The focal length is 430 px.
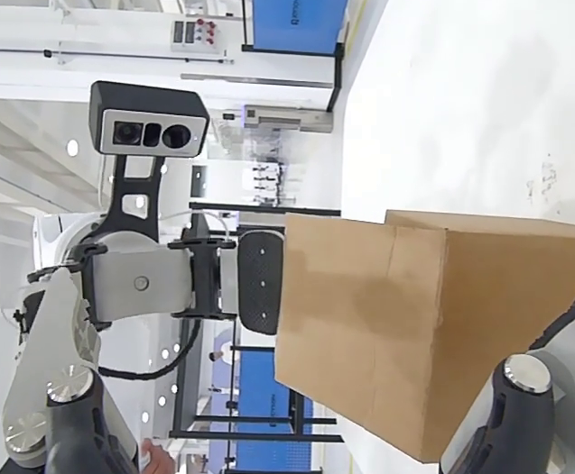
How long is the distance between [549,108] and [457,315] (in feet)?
0.447

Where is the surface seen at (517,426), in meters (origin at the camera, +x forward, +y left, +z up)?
(0.071, -0.039, -0.033)

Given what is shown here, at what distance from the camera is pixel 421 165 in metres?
0.393

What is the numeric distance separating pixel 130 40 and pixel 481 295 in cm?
397.0

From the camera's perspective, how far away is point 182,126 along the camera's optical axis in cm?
26.5

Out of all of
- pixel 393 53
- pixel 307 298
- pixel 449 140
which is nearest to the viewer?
pixel 307 298

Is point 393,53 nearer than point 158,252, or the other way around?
point 158,252

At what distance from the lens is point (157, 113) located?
9.96 inches

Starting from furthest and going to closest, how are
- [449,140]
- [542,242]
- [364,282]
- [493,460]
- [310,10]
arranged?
[310,10], [449,140], [364,282], [542,242], [493,460]

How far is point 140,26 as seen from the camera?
139.19 inches

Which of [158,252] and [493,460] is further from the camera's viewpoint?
[158,252]

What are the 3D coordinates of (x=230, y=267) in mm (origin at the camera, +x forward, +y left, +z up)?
(250, 35, -17)

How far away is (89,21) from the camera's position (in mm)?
3492

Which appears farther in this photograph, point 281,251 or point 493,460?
point 281,251

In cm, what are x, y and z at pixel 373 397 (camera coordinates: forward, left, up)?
(15.3, -2.9, -5.8)

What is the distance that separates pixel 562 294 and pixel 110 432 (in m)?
0.127

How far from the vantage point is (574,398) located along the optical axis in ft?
0.255

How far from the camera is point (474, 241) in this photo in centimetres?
12.9

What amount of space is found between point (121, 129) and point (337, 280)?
0.526 ft

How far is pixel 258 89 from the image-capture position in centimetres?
358.6

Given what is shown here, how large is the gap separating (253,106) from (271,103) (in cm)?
30.5

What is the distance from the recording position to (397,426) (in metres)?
0.142

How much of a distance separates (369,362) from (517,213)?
0.441ft
